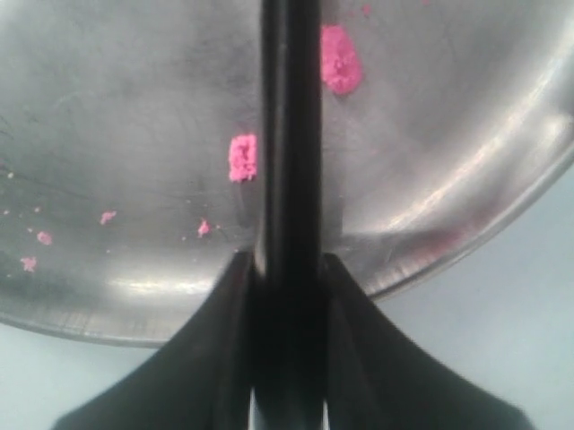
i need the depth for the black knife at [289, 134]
About 10.9 cm.
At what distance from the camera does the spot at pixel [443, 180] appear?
About 13.6 cm.
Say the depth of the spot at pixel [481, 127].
About 13.3 cm.
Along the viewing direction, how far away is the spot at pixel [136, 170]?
About 13.4 cm.
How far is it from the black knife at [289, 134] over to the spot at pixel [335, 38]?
About 3.6 cm.
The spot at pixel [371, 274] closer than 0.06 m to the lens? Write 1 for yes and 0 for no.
0
